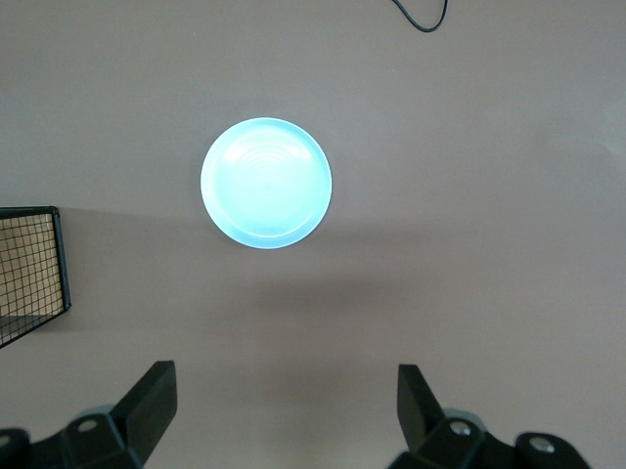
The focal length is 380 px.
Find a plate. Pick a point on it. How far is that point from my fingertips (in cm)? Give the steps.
Where the fingertips would meet: at (290, 373), depth ~ 16.4 cm
Plate: at (266, 183), depth ~ 55.4 cm
Forward = object depth - fingertip depth = 55.4 - 16.4 = 39.0 cm
Right of the fingertips ~ -6.1 cm
Down from the fingertips ~ -13.7 cm
Distance = sqrt(forward**2 + right**2 + down**2) = sqrt(39.0**2 + (-6.1)**2 + (-13.7)**2) = 41.8 cm
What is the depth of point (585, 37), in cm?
54.3
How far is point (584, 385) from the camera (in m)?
0.627
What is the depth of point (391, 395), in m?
0.615
